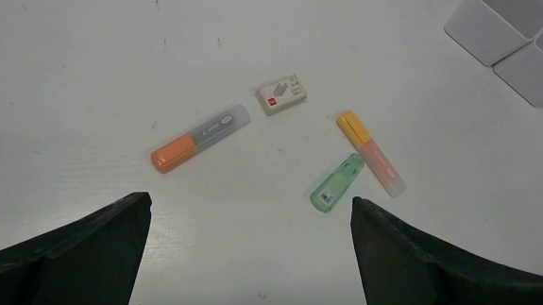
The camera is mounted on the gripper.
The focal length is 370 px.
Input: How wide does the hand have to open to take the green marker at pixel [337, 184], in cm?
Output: 2.6 centimeters.
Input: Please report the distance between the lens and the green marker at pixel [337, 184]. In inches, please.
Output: 16.5 inches.
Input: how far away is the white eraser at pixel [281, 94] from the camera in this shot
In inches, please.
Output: 17.0 inches.
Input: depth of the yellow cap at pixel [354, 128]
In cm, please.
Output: 44.4 centimeters.
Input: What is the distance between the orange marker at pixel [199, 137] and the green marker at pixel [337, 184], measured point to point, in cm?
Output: 16.2 centimeters.
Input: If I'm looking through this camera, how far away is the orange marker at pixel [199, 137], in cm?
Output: 39.5 centimeters.
